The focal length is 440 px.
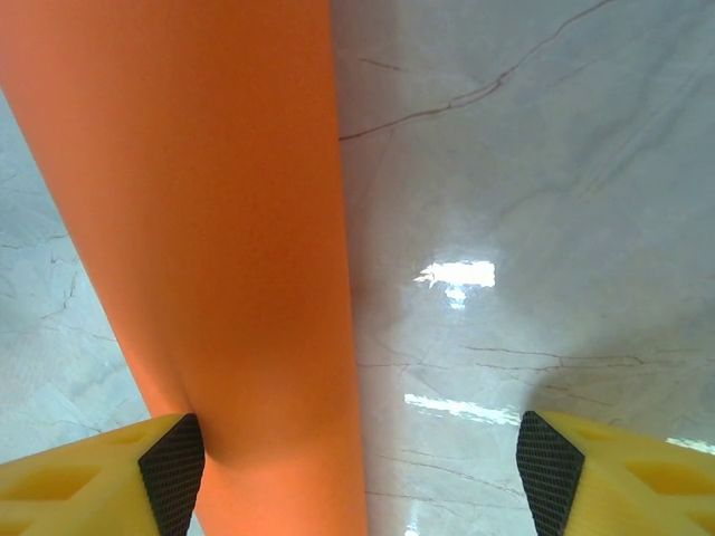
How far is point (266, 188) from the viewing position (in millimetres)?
75

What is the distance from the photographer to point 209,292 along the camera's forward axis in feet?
0.268

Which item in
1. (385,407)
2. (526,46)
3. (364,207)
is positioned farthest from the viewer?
(385,407)

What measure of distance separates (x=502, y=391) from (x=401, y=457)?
0.128 ft

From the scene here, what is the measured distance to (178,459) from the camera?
0.268 ft

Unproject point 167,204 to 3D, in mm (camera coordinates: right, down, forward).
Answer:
(-32, -11, 76)

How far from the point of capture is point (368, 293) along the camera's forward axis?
0.309 ft

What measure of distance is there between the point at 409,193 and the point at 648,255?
0.040 metres

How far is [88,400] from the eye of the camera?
175 mm

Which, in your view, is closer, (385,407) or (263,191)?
(263,191)

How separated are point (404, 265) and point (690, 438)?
63mm

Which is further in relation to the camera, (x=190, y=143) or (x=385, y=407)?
(x=385, y=407)

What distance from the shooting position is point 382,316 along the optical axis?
0.096 m

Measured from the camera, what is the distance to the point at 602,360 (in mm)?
81

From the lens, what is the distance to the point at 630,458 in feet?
0.223

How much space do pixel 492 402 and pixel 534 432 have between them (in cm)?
1.3

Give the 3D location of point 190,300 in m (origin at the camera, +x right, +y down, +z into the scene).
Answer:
(-0.031, 0.006, 0.083)
